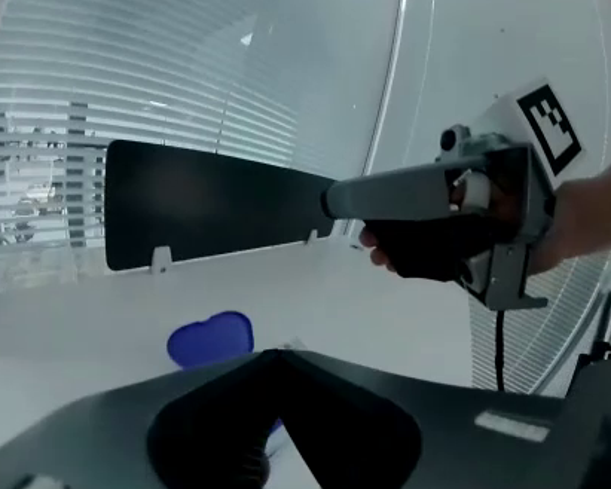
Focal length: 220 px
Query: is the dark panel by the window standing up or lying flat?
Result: it's standing upright on the table edge.
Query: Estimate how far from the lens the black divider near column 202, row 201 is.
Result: 41.6 centimeters
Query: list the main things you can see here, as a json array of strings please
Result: ["dark panel", "white table", "blue heart-like object", "hand", "handheld device", "black and white marker", "window blinds", "gripper jaws"]
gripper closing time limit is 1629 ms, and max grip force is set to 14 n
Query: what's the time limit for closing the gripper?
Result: 1629 ms
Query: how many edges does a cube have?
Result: 12 edges
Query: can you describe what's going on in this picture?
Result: someone's hand is holding up a handheld device with a grey barrel-like part and a black and white square marker on it. below it is a white table with a dark panel standing along the edge and a blue heart-like object lying on top. there are windows with blinds in the background, and dark gripper jaws at the bottom of the view.
